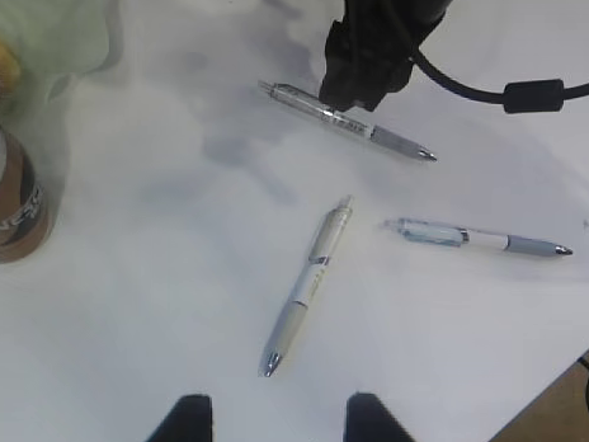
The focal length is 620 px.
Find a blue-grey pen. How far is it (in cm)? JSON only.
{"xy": [295, 98], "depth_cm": 47.9}
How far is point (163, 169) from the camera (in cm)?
44.8
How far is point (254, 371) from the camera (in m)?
0.42
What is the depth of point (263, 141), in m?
0.47
